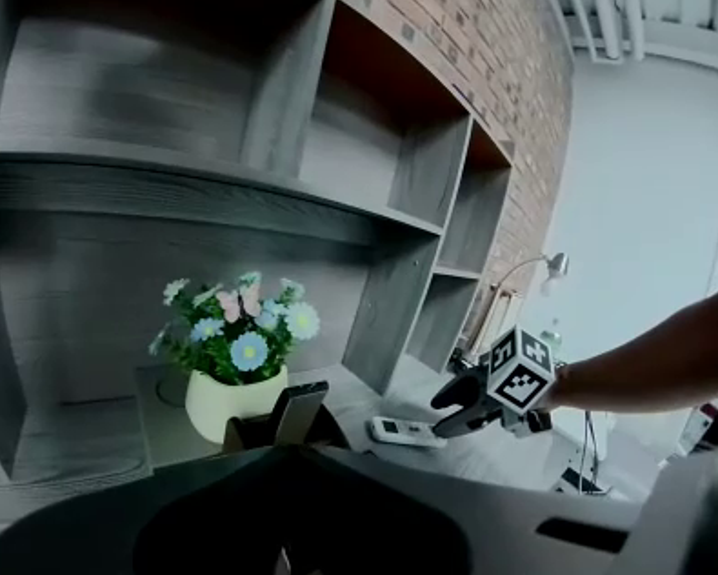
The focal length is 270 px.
Operator: Could you estimate how far pixel column 477, row 264 is from the camera?
[a] 51.2 in [b] 27.2 in
Robot: [b]
Operator: What depth would a depth sensor at the camera report for pixel column 411, row 93?
[a] 32.3 in [b] 16.2 in [c] 64.4 in
Robot: [b]
Operator: Where along the depth axis is pixel column 275, row 222, counting from the camera?
[a] 15.0 in [b] 8.9 in
Robot: [a]
